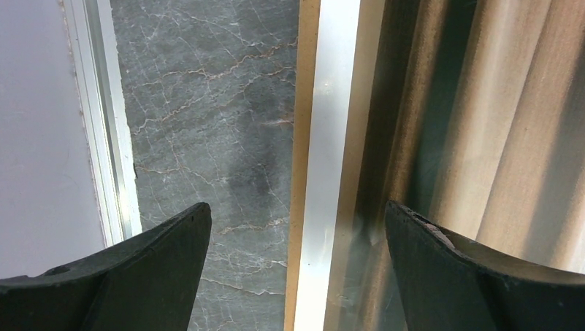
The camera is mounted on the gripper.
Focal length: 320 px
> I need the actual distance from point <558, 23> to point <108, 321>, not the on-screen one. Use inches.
roughly 6.9 in
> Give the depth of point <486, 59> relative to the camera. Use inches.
roughly 5.0 in
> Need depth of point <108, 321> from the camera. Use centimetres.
roughly 7.0 cm
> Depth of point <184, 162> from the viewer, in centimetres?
roughly 17.8 cm
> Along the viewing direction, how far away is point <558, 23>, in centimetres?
roughly 11.7 cm
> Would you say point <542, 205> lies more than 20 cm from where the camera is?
no
